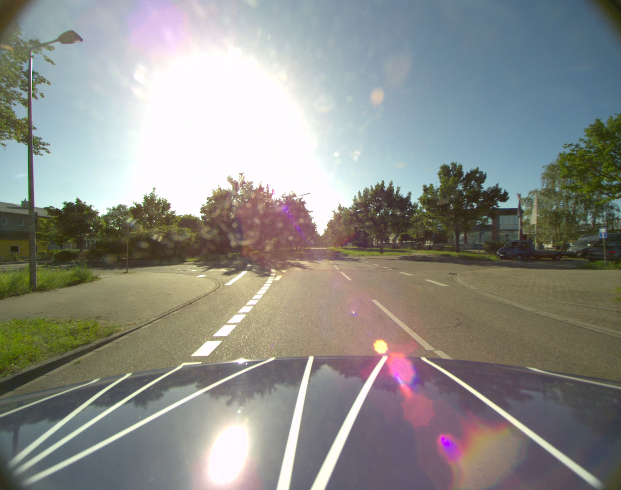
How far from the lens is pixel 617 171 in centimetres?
1337

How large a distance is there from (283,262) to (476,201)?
77.6 ft

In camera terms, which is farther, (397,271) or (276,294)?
(397,271)

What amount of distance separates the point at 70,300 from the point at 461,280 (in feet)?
50.1

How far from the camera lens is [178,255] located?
24.6 meters

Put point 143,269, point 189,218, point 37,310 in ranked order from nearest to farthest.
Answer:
1. point 37,310
2. point 143,269
3. point 189,218

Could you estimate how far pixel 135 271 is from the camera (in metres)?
15.2

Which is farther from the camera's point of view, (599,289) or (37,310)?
(599,289)

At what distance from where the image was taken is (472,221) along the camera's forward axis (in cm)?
2681

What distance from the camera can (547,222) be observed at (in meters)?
31.2

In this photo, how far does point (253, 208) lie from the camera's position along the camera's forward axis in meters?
36.4

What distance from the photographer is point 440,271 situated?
14.2 metres

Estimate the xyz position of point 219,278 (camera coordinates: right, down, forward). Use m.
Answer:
(-5.14, 1.70, 12.14)

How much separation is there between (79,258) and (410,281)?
102ft

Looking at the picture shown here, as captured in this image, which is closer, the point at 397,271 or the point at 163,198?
the point at 397,271

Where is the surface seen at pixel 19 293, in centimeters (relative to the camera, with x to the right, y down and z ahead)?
(-939, 149, 701)

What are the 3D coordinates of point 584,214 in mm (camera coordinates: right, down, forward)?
(33634, -4133, 26876)

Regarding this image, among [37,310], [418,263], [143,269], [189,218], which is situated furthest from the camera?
[189,218]

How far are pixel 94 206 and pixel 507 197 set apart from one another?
45.6 m

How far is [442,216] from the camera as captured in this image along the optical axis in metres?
28.2

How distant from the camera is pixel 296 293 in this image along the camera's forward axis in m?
7.82

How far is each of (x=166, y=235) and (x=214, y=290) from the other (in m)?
18.6

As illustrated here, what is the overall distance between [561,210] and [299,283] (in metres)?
38.4
